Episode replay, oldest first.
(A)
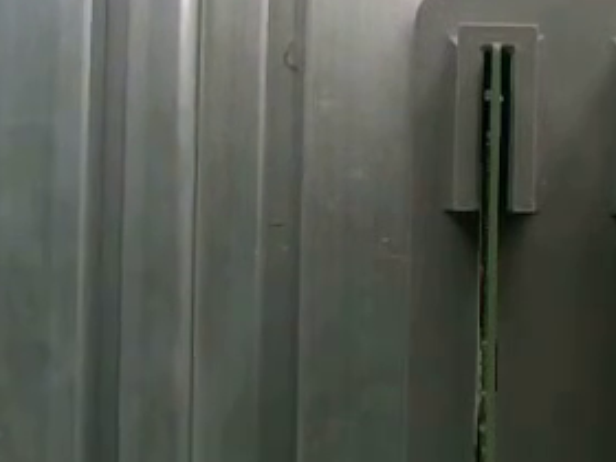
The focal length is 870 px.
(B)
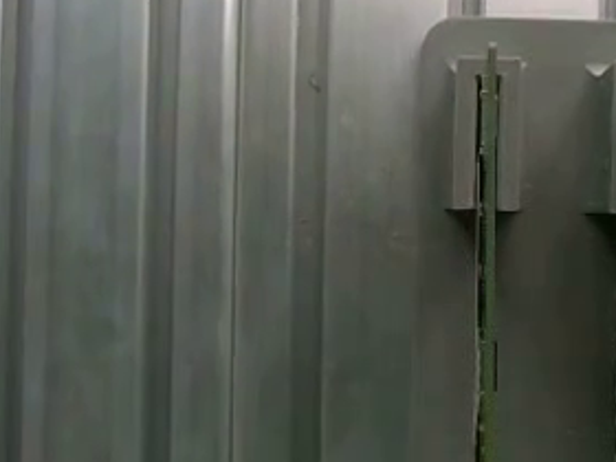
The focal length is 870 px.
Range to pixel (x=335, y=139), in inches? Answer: Close to 9.0 in.
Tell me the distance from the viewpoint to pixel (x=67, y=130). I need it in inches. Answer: Roughly 9.5 in from the viewpoint.
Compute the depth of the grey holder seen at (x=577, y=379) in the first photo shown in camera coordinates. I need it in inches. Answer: The grey holder seen at (x=577, y=379) in the first photo shown sits about 7.0 in away.
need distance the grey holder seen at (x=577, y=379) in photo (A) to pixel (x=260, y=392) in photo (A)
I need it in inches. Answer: Somewhere around 2.7 in.
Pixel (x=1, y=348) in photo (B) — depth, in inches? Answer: Looks like 9.6 in.
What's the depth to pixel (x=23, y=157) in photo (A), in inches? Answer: It's 8.0 in away.
